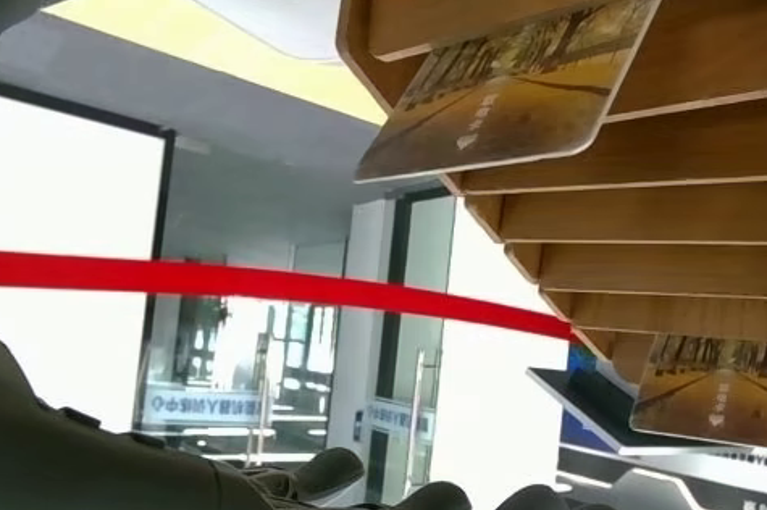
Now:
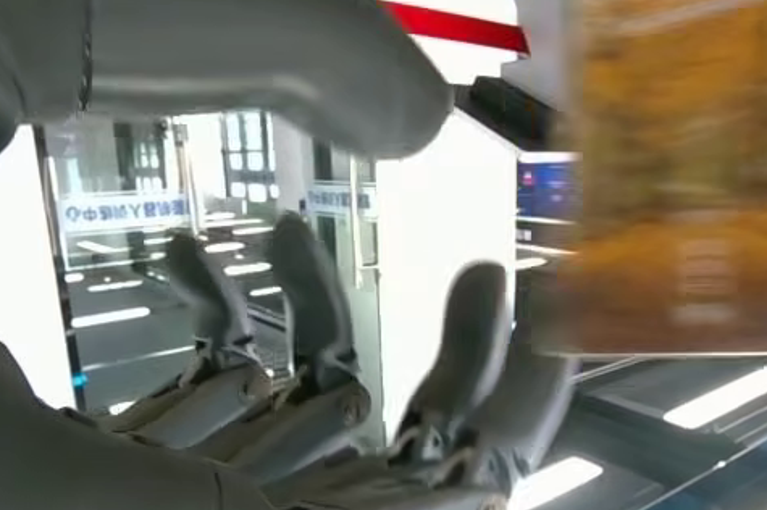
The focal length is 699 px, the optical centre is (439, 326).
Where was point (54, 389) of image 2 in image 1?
out of view
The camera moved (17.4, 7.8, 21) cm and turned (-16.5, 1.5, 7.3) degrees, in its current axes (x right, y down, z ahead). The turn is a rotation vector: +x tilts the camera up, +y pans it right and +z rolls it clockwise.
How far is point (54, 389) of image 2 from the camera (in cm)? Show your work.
In image 1: out of view, so can't triangulate
Depth: about 285.1 cm
